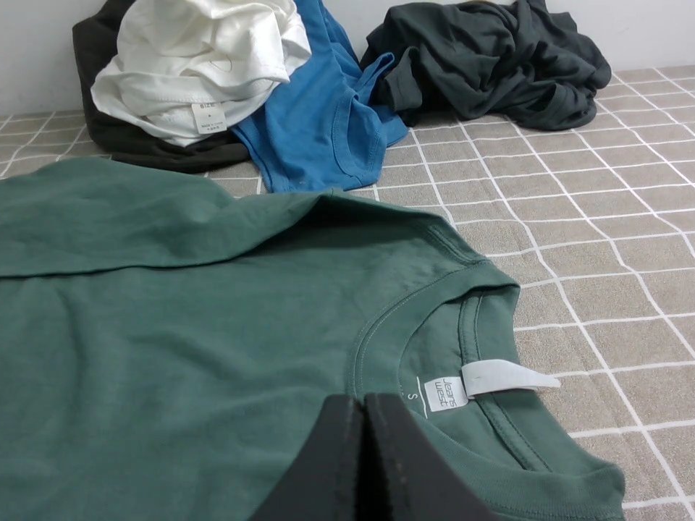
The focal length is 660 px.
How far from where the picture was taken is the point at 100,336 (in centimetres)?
39.3

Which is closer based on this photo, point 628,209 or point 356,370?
point 356,370

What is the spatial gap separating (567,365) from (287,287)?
0.180 metres

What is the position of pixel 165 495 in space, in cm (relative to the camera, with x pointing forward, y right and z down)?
(29.3, -8.2, 10.5)

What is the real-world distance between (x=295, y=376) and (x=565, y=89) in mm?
424

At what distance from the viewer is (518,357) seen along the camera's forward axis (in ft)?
1.182

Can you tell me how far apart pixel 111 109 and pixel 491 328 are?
41.4 centimetres

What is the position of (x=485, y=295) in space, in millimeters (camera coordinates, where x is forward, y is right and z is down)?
(407, 85, 22)

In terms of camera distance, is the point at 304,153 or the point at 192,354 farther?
the point at 304,153

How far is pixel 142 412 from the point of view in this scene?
1.116 ft

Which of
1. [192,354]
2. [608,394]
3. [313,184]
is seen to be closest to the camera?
[608,394]

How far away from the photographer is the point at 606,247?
0.450 meters

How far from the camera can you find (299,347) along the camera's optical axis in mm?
378

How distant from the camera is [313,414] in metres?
0.331

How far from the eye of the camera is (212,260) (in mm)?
458

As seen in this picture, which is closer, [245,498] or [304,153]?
[245,498]

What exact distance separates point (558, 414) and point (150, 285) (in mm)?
269

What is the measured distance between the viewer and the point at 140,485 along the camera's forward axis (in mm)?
298

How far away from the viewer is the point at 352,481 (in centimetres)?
8.5

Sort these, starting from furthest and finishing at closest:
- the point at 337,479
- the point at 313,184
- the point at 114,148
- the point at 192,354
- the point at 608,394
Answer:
the point at 114,148 → the point at 313,184 → the point at 192,354 → the point at 608,394 → the point at 337,479

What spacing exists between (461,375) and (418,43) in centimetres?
39.0

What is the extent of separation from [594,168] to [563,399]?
11.28 inches

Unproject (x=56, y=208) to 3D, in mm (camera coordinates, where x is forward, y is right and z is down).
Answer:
(516, -229, -41)
